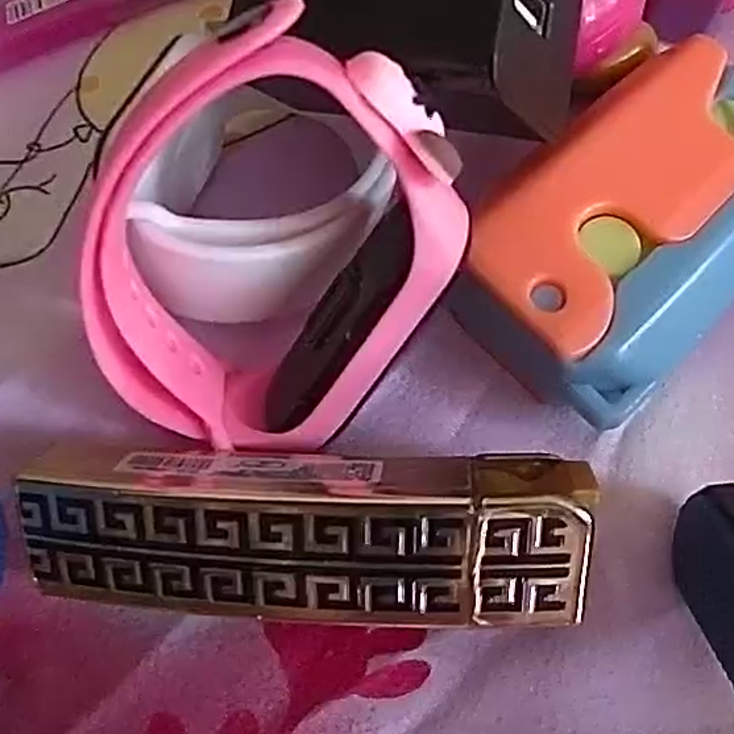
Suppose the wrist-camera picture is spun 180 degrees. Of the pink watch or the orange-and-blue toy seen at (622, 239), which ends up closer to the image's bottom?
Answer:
the orange-and-blue toy
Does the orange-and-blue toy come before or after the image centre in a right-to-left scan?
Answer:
before
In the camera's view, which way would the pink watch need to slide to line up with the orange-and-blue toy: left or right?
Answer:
right
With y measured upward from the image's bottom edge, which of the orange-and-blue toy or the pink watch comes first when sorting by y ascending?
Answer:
the pink watch
